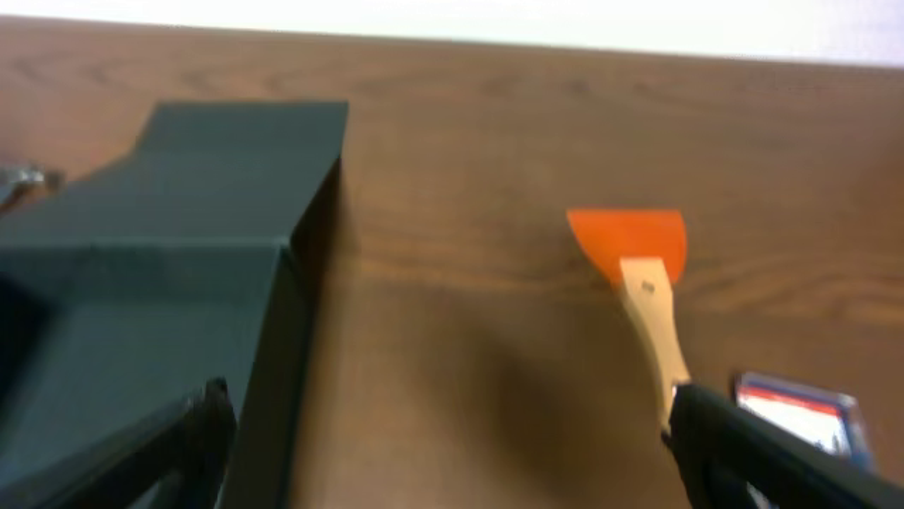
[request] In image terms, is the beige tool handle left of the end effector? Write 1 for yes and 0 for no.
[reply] 0
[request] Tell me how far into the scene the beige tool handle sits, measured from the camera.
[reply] about 0.336 metres
